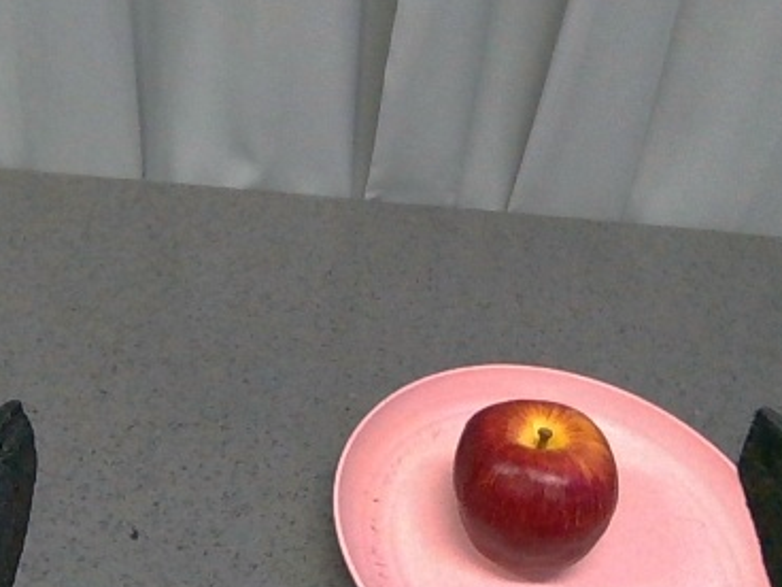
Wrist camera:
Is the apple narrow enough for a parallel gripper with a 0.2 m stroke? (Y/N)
Y
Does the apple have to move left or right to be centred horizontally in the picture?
left
